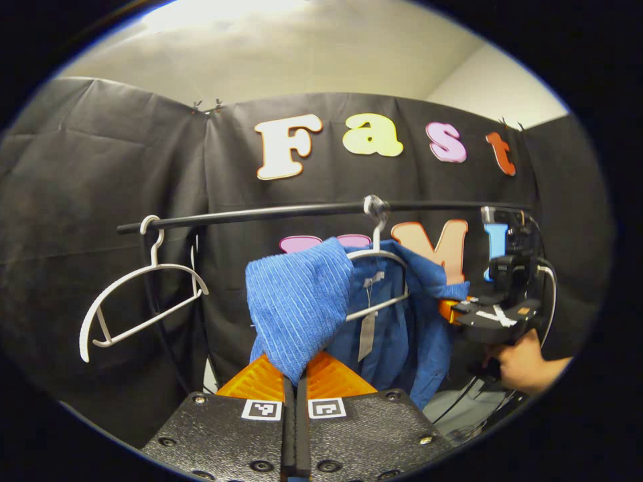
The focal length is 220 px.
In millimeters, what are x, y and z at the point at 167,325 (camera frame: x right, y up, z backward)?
(-502, -322, -521)

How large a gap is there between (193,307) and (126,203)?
0.500m

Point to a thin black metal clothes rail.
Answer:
(280, 213)

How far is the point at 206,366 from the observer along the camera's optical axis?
0.720 metres

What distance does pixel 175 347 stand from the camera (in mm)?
535

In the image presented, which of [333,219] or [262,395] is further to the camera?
[333,219]

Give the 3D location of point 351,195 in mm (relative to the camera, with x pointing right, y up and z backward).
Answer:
(110, 181, -738)

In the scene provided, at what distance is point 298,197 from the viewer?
755mm

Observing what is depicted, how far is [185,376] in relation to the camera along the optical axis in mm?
528

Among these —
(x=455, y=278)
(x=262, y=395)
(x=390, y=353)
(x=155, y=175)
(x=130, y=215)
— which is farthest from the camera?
(x=455, y=278)

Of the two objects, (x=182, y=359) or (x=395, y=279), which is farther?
(x=182, y=359)

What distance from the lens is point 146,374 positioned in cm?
37.1

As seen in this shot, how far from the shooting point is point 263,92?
81.5 centimetres

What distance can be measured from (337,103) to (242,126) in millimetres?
447

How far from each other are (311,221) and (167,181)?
56.1cm

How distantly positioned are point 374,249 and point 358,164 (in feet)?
1.824

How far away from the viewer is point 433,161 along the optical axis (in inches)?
27.82

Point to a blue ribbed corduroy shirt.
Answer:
[301,308]

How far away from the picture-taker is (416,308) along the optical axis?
355 millimetres

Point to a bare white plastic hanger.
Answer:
(143, 301)

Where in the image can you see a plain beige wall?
(294, 54)
